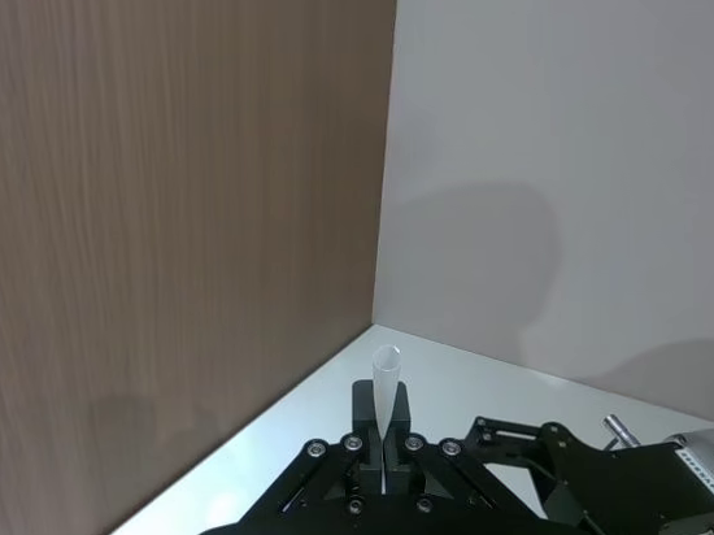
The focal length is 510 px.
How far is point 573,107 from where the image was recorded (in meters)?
0.609

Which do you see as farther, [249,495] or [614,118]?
[614,118]

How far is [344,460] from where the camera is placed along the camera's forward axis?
149 millimetres

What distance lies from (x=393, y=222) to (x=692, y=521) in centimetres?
57.7

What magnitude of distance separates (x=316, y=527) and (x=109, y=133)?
322 millimetres

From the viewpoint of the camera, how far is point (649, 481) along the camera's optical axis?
0.260m

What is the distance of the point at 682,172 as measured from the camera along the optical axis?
576 millimetres

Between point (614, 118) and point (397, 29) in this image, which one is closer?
point (614, 118)

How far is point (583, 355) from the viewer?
70.3 cm

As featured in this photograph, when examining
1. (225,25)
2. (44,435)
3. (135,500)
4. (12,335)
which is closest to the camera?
(12,335)

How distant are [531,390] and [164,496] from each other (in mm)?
490

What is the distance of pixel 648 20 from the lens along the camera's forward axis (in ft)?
1.767

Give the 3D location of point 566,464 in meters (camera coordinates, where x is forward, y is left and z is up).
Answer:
(0.260, -0.109, -0.102)

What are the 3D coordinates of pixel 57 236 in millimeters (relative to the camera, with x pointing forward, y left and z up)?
(338, 198, 20)

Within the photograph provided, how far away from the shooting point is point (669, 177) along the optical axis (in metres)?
0.584

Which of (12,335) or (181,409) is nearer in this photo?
(12,335)

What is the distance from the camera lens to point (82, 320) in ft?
1.216

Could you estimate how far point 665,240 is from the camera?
0.608 metres

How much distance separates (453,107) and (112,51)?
0.450 metres

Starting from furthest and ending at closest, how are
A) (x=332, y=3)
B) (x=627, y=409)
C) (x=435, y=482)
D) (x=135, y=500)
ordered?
(x=627, y=409) > (x=332, y=3) > (x=135, y=500) > (x=435, y=482)

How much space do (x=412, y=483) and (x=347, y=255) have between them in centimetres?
58.6

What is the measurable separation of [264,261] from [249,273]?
0.078ft

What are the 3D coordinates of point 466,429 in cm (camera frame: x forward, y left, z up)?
(62.0, -13.5, -19.9)
